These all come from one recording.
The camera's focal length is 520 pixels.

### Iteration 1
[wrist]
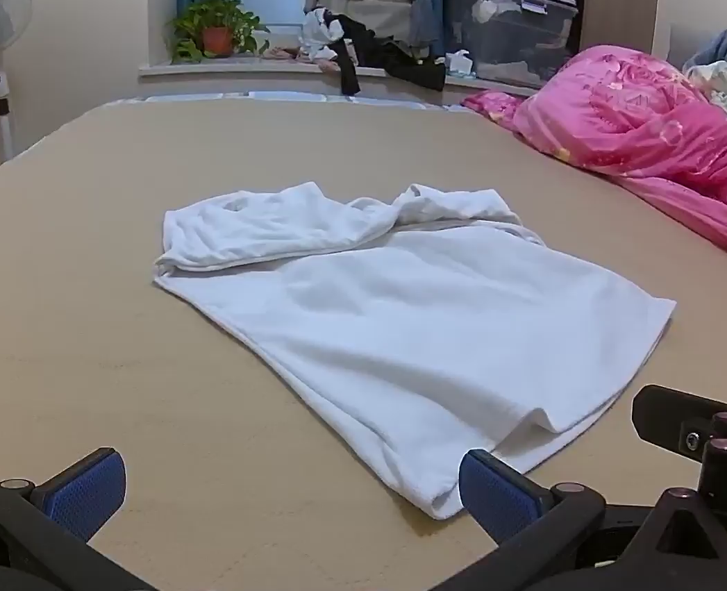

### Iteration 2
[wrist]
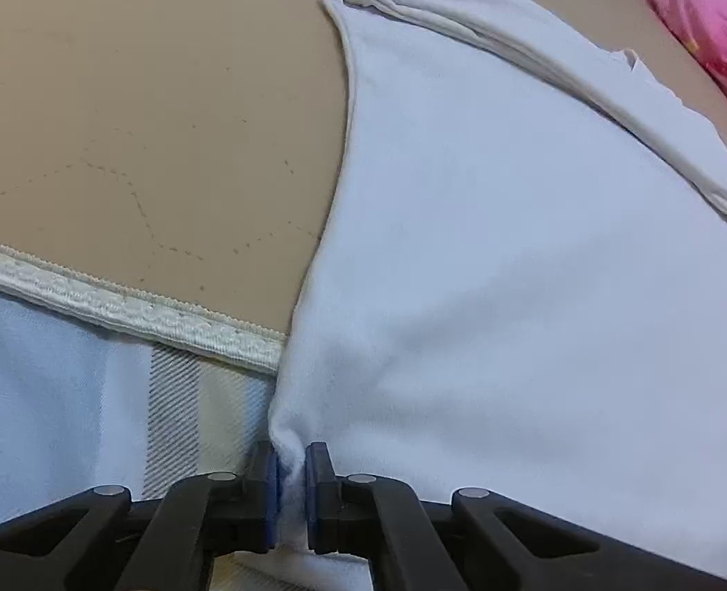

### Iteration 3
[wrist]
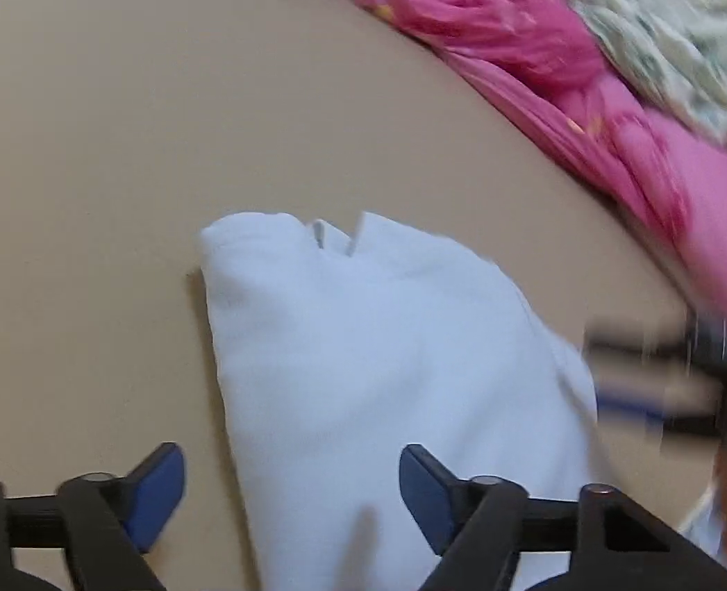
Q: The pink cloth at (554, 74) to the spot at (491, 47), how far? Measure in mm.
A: 140 mm
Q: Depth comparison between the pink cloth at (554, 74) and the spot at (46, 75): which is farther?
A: the pink cloth at (554, 74)
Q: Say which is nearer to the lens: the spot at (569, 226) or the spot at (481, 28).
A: the spot at (569, 226)
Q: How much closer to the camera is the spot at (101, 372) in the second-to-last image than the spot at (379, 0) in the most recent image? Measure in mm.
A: 855 mm
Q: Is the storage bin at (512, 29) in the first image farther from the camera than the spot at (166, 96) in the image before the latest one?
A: yep
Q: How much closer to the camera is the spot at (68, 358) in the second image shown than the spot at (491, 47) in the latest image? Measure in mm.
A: 803 mm
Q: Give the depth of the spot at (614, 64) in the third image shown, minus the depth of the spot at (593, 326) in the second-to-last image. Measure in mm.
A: 705 mm
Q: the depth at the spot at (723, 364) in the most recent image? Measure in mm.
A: 244 mm
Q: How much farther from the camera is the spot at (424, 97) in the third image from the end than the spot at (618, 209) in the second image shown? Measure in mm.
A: 1760 mm
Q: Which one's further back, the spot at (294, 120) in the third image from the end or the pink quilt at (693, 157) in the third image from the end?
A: the spot at (294, 120) in the third image from the end
